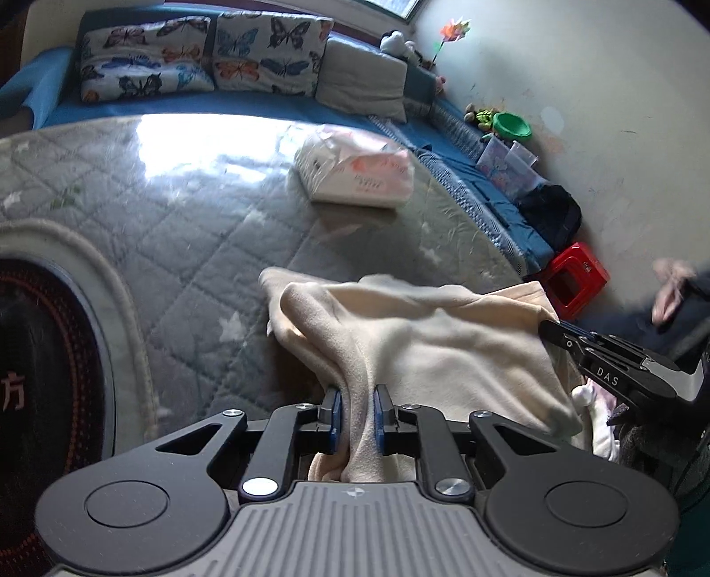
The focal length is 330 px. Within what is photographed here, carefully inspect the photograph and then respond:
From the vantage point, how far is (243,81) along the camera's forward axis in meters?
1.230

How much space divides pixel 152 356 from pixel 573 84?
241.8 centimetres

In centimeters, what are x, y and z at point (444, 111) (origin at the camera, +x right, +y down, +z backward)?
(61.9, -141.1, -196.1)

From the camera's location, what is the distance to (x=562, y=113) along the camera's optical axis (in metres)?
1.512

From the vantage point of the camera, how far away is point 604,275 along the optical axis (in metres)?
1.398

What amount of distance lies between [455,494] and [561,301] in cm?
188.1

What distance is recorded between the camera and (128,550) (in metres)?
0.035

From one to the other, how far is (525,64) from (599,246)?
133.7cm

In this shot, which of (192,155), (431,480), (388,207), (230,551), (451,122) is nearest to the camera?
(230,551)

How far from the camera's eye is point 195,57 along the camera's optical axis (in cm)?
103.9

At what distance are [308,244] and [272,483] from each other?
234 mm

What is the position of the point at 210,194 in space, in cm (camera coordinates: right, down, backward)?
(-13.1, -10.4, -26.0)

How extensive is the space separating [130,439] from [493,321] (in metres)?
0.284

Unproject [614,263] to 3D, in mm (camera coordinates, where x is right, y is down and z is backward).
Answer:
(1542, -290, -1516)

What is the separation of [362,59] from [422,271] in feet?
6.079

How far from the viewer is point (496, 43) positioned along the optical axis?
1649 mm

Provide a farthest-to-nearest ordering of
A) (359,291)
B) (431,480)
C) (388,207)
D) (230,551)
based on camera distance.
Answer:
(388,207), (359,291), (431,480), (230,551)

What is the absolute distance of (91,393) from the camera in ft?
0.442

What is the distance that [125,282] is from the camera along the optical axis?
0.180 metres

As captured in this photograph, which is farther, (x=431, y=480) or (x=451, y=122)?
(x=451, y=122)

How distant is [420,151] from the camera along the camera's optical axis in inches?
61.75

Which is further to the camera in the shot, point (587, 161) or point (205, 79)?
point (587, 161)

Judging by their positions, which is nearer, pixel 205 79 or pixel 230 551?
pixel 230 551
